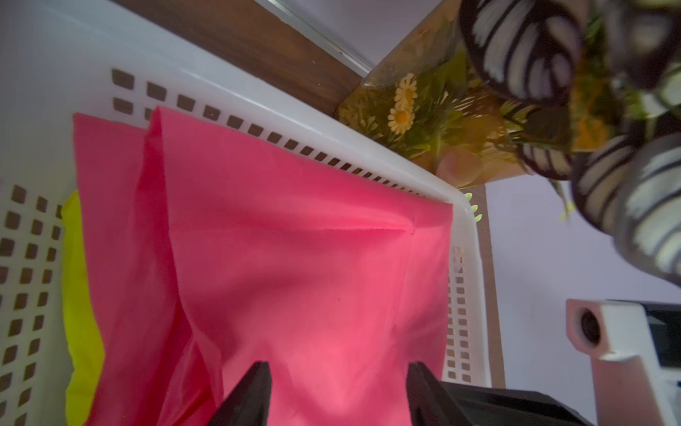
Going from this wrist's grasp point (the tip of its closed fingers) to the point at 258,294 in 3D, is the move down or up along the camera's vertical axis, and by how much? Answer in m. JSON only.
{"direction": "up", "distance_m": 0.023}

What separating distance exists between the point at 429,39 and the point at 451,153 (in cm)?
8.8

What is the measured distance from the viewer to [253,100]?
0.111m

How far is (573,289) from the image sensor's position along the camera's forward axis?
50.8 cm

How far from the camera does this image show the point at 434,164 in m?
0.234

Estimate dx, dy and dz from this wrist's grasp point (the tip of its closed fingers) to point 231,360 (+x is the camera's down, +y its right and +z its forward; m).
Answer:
(0.001, -0.046, 0.005)

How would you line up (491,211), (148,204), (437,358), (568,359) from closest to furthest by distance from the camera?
1. (148,204)
2. (437,358)
3. (568,359)
4. (491,211)

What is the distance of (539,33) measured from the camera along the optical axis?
0.100 meters

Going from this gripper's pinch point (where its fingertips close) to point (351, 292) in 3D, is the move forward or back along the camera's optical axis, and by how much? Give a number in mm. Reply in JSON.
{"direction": "forward", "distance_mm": 48}

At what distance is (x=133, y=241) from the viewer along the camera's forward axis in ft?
0.312

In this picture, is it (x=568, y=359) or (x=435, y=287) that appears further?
(x=568, y=359)

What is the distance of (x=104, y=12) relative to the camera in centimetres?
7.8

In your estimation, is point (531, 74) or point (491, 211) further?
point (491, 211)

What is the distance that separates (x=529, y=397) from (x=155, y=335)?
219 mm

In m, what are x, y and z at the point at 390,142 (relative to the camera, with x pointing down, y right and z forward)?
(-0.082, 0.050, 0.239)

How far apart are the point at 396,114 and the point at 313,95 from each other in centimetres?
11.1

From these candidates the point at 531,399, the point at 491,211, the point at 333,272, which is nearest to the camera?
the point at 333,272

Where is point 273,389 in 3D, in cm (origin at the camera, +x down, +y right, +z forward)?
(7.0, -3.2, 11.3)

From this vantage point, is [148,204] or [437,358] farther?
[437,358]

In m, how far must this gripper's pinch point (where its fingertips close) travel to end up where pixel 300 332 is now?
0.034

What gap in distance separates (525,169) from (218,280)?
230 mm

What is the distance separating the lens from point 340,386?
0.462 ft

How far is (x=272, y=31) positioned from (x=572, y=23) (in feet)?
0.851

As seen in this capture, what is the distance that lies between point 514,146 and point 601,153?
73mm

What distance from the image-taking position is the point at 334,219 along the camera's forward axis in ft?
0.434

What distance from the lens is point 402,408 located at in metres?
0.166

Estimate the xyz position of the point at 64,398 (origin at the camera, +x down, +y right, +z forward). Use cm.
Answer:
(8.3, -14.8, 12.6)
